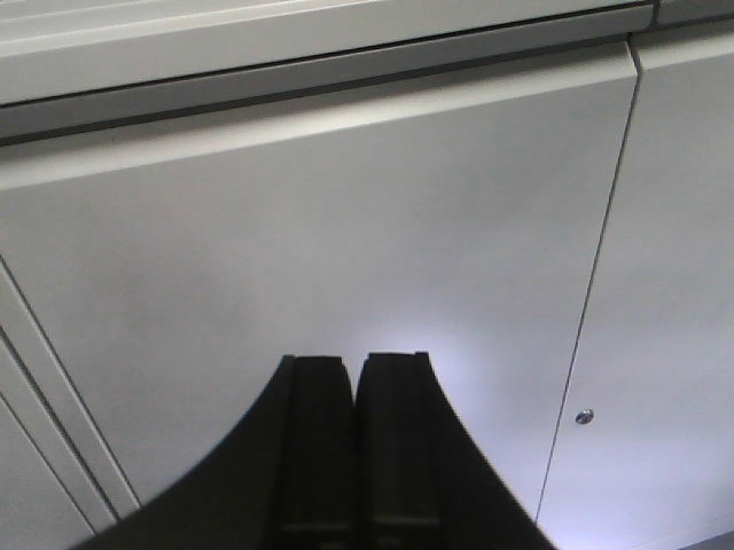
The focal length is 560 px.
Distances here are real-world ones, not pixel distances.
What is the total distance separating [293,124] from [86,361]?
0.236 metres

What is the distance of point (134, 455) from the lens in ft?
1.616

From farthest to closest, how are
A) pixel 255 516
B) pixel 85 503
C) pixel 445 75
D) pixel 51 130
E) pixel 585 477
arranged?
1. pixel 585 477
2. pixel 85 503
3. pixel 445 75
4. pixel 51 130
5. pixel 255 516

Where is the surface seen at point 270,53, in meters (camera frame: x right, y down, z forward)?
(-0.046, -0.106, 0.306)

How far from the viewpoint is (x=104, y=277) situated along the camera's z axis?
37.5 centimetres

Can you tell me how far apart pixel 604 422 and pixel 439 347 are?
26.9 cm

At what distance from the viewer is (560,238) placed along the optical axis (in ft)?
1.482

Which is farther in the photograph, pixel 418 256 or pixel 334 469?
pixel 418 256

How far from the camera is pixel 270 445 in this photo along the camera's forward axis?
0.079m

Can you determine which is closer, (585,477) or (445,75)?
(445,75)

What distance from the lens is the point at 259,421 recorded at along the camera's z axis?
0.085 meters

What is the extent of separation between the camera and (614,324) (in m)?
0.536

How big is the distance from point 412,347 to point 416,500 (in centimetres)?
41.2

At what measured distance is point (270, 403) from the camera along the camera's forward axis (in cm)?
8.9

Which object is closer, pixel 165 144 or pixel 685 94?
pixel 165 144

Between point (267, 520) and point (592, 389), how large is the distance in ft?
1.951

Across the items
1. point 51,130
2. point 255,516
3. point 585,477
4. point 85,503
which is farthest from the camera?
point 585,477

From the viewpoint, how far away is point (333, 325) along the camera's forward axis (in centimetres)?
45.0

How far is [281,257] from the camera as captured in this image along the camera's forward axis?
1.305ft

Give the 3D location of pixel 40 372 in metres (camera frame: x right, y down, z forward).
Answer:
(-0.230, 0.091, 0.416)

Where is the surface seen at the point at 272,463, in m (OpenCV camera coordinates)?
(-0.011, 0.028, 0.075)

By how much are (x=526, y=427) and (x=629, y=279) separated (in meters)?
0.202

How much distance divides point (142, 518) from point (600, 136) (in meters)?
0.406
